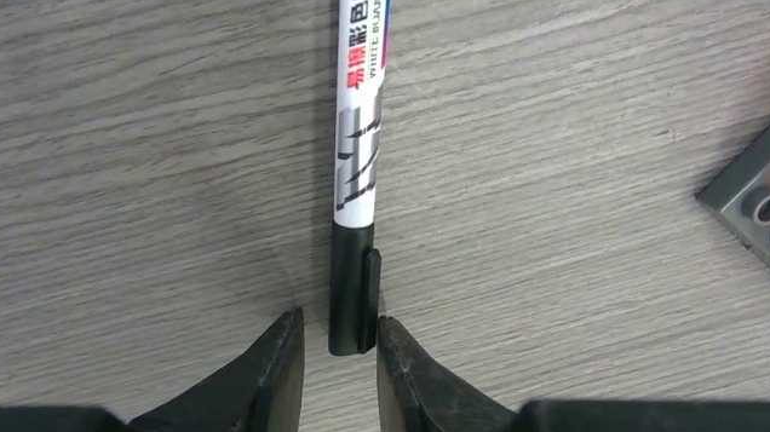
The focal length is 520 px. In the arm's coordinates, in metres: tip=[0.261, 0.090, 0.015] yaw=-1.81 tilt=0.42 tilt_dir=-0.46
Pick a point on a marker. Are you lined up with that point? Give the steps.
Marker: at (356, 311)
Spot straight below the gripper: (338, 326)
Gap right in the picture ≈ 0.005 m
Gap up in the picture ≈ 0.006 m
Picture right, in the arm's axes = (cos(yaw), sin(yaw)) = (cos(-1.81), sin(-1.81)) = (-0.237, -0.972)
Picture up, in the arm's axes = (-sin(yaw), cos(yaw)) = (0.972, -0.237)
Move = gap right × picture right + gap up × picture up = 0.005 × (-0.237, -0.972) + 0.006 × (0.972, -0.237) = (0.005, -0.006) m
Goal = tip + move = (0.261, 0.090) + (0.005, -0.006) = (0.266, 0.084) m
Distance to move = √(0.005² + (-0.006)²) = 0.008 m
Lined up (within 0.02 m)? 0.008 < 0.02, so yes
